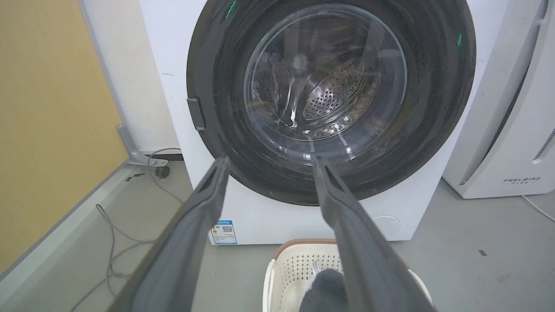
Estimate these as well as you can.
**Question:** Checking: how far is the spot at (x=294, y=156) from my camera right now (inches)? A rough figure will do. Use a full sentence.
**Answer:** In camera coordinates, the spot at (x=294, y=156) has a depth of 19 in.

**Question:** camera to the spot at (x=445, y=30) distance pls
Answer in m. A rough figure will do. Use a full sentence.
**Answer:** The distance between the lens and the spot at (x=445, y=30) is 0.31 m.

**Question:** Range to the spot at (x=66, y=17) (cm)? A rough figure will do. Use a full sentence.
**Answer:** The estimated depth of the spot at (x=66, y=17) from the camera is 70 cm.

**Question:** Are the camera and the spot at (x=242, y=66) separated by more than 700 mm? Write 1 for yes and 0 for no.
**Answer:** 0

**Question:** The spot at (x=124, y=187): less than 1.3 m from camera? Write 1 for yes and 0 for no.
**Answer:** 1

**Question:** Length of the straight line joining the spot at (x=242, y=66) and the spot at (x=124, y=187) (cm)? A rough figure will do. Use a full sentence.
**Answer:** The distance from the spot at (x=242, y=66) to the spot at (x=124, y=187) is 95 cm.

